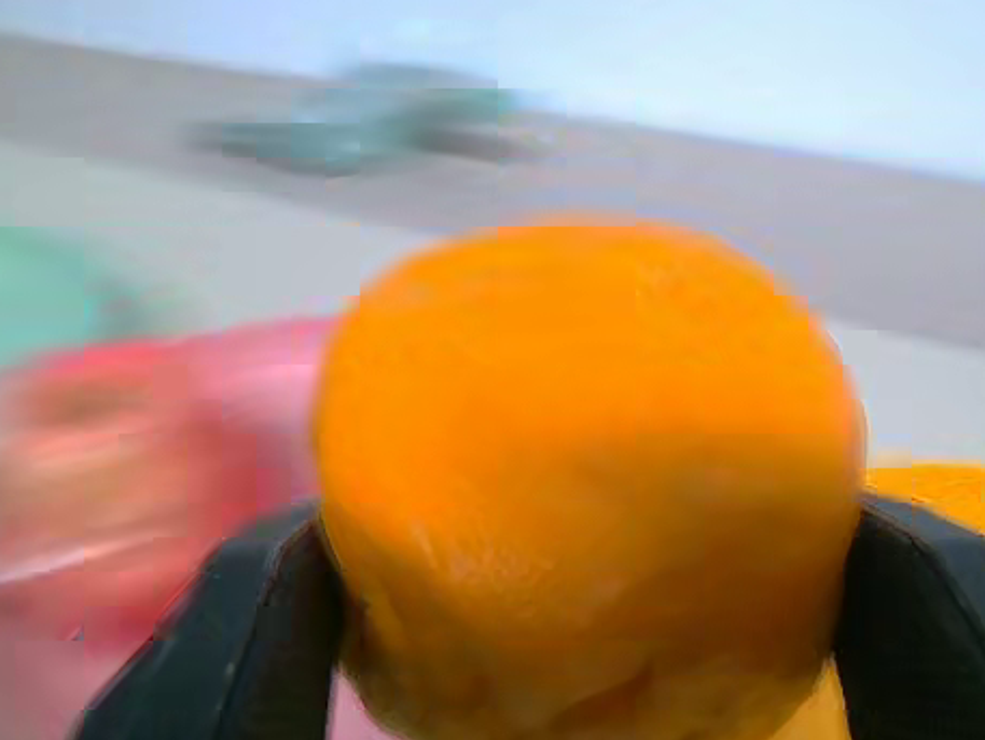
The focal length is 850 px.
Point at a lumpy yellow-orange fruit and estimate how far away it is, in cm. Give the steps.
Pixel: (591, 436)
Edge pixels: (326, 540), (858, 495)
Size in the image = √((858 - 326)² + (540 - 495)²) = 534 px
Real size ≈ 5.1 cm
Distance from the camera = focal length · real size / size in the image = 850 · 5.1 / 534 = 8.1 cm
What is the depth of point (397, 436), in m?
0.08
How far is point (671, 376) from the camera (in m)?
0.08
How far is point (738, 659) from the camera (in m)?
0.08
